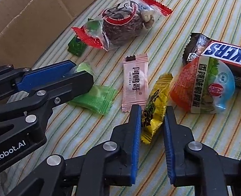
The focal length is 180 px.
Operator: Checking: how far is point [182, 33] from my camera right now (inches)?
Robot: 5.8 in or so.
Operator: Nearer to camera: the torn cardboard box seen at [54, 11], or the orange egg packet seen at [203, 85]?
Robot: The orange egg packet, it seems.
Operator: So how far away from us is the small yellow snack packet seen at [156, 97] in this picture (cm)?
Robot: The camera is 11.2 cm from the small yellow snack packet seen at [156, 97].
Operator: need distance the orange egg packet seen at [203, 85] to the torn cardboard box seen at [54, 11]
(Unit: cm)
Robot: About 17.4 cm.
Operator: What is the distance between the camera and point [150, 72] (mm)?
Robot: It's roughly 144 mm from the lens.
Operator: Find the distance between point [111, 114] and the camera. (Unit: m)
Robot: Its depth is about 0.142 m.
